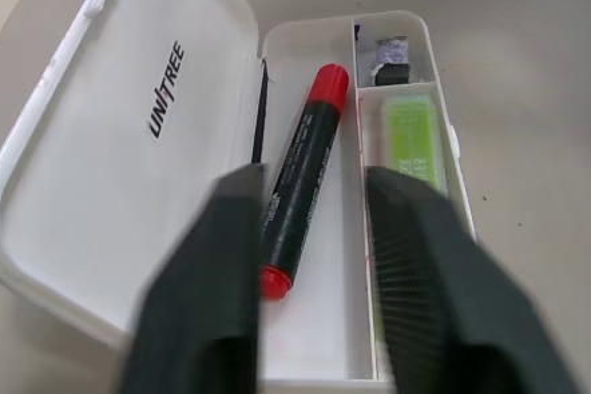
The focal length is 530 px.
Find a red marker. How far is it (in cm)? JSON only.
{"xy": [301, 170], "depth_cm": 22.4}
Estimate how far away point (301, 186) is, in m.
0.219
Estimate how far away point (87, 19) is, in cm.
16.6
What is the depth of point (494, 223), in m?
0.209
